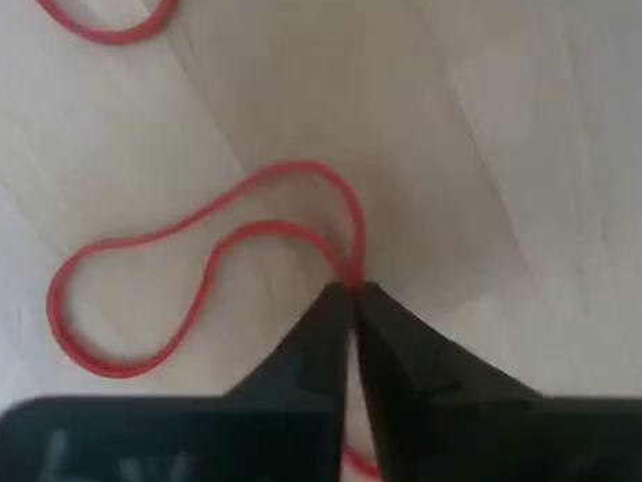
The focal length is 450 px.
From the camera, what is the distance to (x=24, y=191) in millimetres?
74

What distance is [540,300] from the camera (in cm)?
9.4

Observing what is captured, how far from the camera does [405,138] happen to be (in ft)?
0.258

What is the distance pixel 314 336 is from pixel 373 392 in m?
0.016

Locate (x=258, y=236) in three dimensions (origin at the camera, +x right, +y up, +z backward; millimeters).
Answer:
(-11, 1, -82)

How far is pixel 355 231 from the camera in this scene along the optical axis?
0.083 meters

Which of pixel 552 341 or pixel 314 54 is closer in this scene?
pixel 314 54

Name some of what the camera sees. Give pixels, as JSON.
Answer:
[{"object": "red rubber band", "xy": [189, 272]}]

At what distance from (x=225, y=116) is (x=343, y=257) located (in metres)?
0.033

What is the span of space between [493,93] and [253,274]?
0.174 feet

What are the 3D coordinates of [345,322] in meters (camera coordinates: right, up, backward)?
(0.004, -0.015, -0.084)

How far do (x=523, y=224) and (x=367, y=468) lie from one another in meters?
0.064

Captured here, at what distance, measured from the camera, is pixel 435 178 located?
3.22 inches

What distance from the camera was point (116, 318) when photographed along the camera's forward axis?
84 millimetres

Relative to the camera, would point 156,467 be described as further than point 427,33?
No

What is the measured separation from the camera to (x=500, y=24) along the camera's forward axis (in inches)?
2.91

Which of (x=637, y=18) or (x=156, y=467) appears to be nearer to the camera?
(x=156, y=467)

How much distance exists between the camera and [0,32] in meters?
0.066
